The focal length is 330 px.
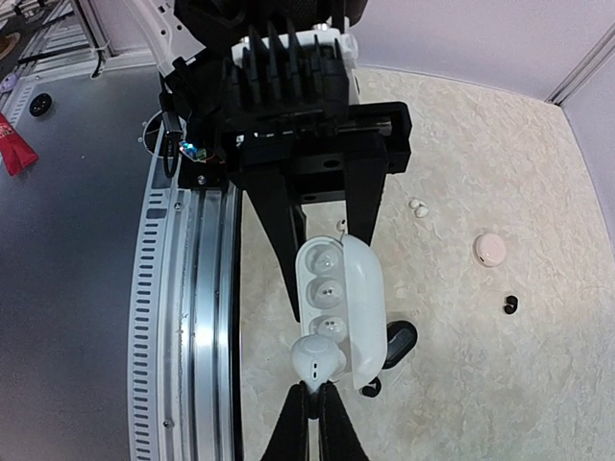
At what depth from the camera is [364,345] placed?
0.396ft

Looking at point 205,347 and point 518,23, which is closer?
point 205,347

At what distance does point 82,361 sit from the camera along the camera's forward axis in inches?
12.80

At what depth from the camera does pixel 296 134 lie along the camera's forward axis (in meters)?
0.147

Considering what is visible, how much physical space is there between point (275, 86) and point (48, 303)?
458 millimetres

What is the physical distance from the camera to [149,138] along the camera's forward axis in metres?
0.441

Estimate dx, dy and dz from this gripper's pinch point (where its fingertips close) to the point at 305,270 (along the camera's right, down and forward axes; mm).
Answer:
(-3, -34, 52)

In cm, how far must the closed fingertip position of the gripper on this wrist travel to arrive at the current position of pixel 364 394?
29.8

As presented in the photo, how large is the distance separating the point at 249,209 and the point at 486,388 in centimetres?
40.2

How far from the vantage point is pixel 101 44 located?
46.4cm

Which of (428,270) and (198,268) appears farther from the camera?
(428,270)

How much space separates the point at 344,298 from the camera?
0.142m

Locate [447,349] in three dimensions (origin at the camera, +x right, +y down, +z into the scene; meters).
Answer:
(0.178, 0.155, 0.379)

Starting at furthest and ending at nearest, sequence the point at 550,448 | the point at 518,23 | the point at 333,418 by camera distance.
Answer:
the point at 518,23
the point at 550,448
the point at 333,418

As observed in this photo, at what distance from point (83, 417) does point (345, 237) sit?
1.370ft

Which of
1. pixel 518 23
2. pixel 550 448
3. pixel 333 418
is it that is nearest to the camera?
pixel 333 418

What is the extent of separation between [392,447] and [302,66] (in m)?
0.412

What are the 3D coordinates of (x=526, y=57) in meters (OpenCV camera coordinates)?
(0.463, -0.367, 0.527)

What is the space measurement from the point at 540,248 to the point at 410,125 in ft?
1.467

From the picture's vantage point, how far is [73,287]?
35.6 cm

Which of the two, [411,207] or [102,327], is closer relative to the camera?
[102,327]

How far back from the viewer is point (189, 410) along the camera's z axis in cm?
32.5

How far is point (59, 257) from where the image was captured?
1.202ft

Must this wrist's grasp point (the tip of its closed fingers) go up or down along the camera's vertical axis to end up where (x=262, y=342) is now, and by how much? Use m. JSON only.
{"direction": "down", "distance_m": 0.079}

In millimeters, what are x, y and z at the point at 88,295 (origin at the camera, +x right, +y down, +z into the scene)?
(-287, 86, 355)

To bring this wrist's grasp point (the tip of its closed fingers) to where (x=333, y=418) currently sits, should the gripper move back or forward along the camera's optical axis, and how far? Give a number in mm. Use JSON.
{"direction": "back", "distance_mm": 22}

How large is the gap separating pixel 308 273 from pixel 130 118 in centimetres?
46.2
